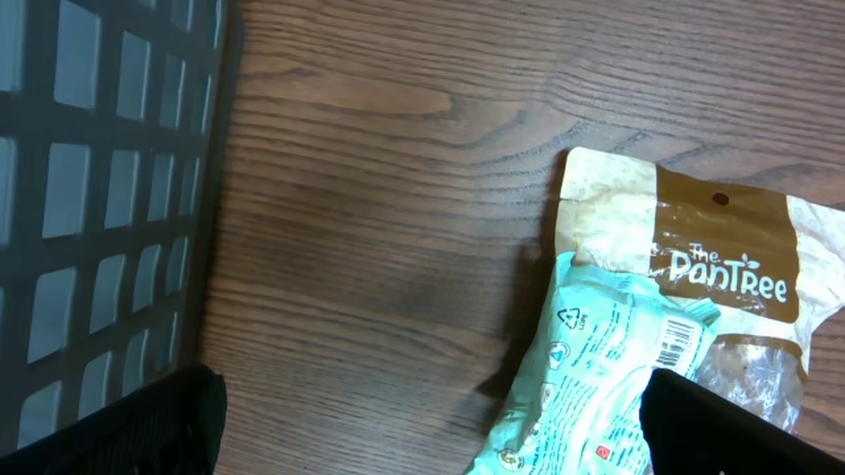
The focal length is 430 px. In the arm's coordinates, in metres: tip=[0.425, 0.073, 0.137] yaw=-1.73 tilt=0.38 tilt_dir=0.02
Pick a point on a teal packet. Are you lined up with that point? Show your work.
Teal packet: pixel (617, 331)
Spot straight below the gripper: (439, 278)
Error right in the image ≈ 0.076 m
Error up in the image ≈ -0.012 m
Image right, in the arm's axes = (cos(yaw), sin(yaw)) = (cos(-1.73), sin(-1.73)) = (-0.159, -0.987)
Image up, in the arm's axes = (-sin(yaw), cos(yaw)) = (0.987, -0.159)
Move = error right * image right + error up * image up = 0.076 * (-0.159, -0.987) + (-0.012) * (0.987, -0.159) = (-0.024, -0.073) m
Goal = tip + move = (0.425, 0.073) + (-0.024, -0.073) = (0.401, 0.000) m
Length of the move = sqrt((-0.024)^2 + (-0.073)^2) = 0.077 m
Lined up (within 0.02 m)? 0.077 >= 0.02, so no
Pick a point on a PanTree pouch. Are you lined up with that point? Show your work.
PanTree pouch: pixel (734, 244)
Spot straight below the gripper: (439, 278)
Error right in the image ≈ 0.136 m
Error up in the image ≈ 0.024 m
Image right, in the arm's axes = (cos(yaw), sin(yaw)) = (cos(-1.73), sin(-1.73)) = (-0.159, -0.987)
Image up, in the arm's axes = (-sin(yaw), cos(yaw)) = (0.987, -0.159)
Move = error right * image right + error up * image up = 0.136 * (-0.159, -0.987) + 0.024 * (0.987, -0.159) = (0.002, -0.138) m
Goal = tip + move = (0.425, 0.073) + (0.002, -0.138) = (0.427, -0.065) m
Length of the move = sqrt(0.002^2 + (-0.138)^2) = 0.138 m
Lined up (within 0.02 m)? 0.138 >= 0.02, so no
